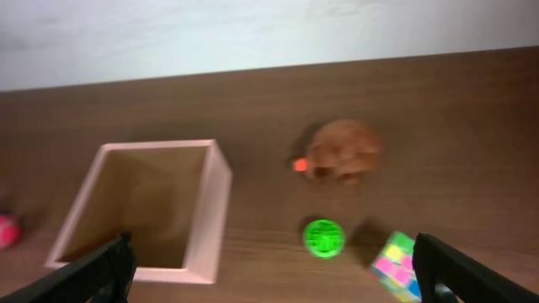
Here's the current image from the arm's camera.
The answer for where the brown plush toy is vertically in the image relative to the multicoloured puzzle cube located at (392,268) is up.
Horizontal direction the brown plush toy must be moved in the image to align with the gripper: left.
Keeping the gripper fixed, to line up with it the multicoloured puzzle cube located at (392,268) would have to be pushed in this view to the left.
